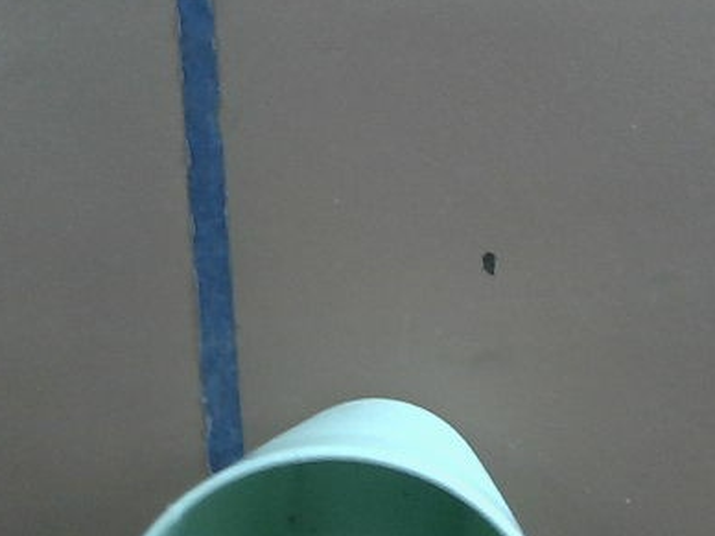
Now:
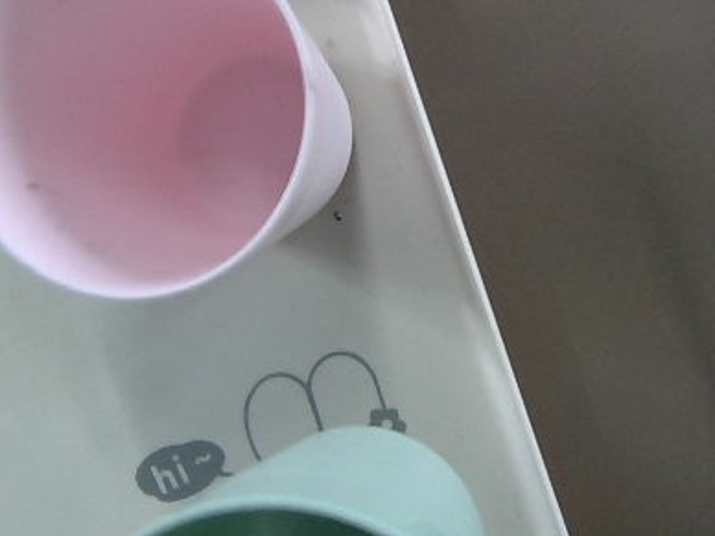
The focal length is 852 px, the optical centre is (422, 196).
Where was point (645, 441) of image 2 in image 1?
out of view
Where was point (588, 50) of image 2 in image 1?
out of view
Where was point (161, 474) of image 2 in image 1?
out of view
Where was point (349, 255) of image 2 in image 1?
out of view
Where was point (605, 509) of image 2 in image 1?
out of view
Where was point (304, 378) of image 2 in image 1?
out of view
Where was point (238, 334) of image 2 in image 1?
out of view
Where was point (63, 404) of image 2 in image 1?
out of view
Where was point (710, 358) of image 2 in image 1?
out of view
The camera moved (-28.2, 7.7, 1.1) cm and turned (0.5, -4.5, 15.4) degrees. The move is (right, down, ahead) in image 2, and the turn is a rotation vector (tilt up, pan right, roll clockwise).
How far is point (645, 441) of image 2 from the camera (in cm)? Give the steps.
Match in image 1: out of view, so can't triangulate
Depth by eye ≈ 24.0 cm
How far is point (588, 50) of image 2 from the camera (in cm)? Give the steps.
Match in image 1: out of view, so can't triangulate
Depth by eye ≈ 24.3 cm
